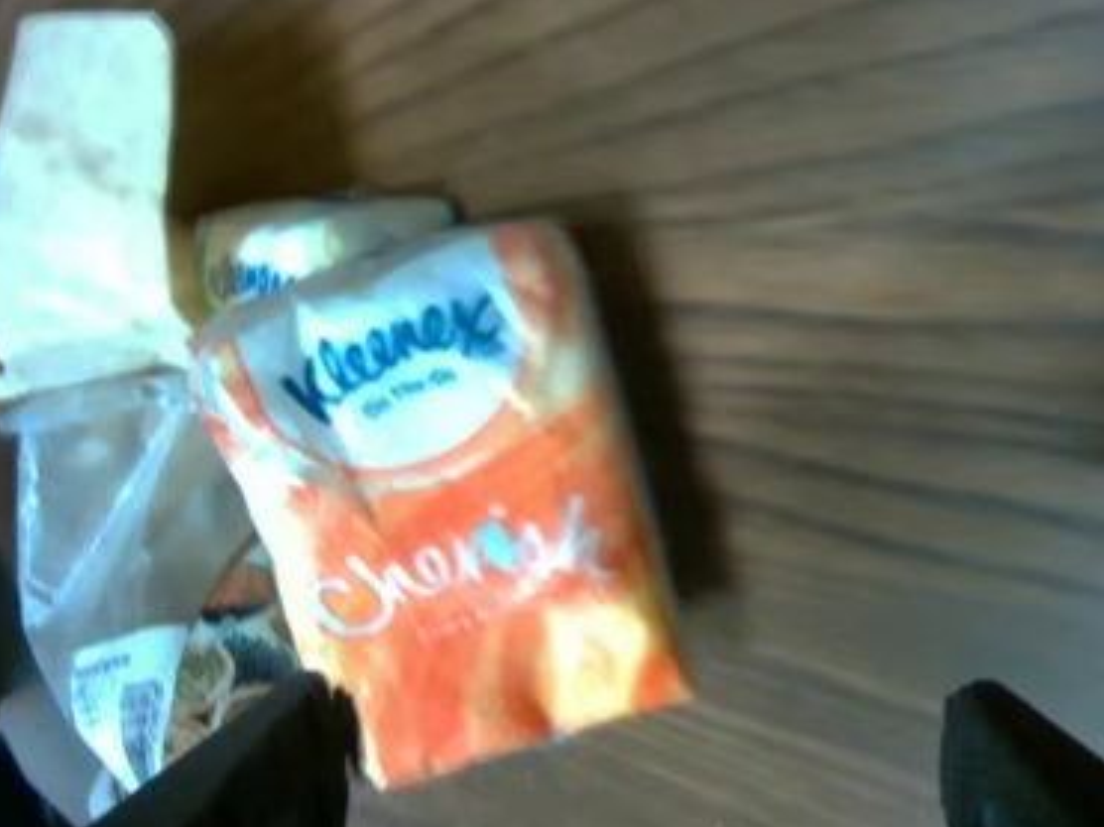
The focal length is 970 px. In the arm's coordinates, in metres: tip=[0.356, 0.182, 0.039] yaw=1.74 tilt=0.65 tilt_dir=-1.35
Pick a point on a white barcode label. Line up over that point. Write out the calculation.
White barcode label: at (126, 664)
Going straight down, the gripper lands at: (894, 502)
Offset right in the picture ≈ -0.134 m
Offset up in the picture ≈ -0.065 m
Picture right, in the arm's axes = (cos(yaw), sin(yaw)) = (cos(1.74), sin(1.74)) = (-0.168, 0.986)
Picture up, in the arm's axes = (-sin(yaw), cos(yaw)) = (-0.986, -0.168)
Move = offset right × picture right + offset up × picture up = -0.134 × (-0.168, 0.986) + (-0.065) × (-0.986, -0.168) = (0.087, -0.121) m
Goal = tip + move = (0.356, 0.182) + (0.087, -0.121) = (0.443, 0.061) m
Distance to move = √(0.087² + (-0.121)²) = 0.149 m
Lined up before the move (within 0.02 m)? 0.149 ≥ 0.02, so no
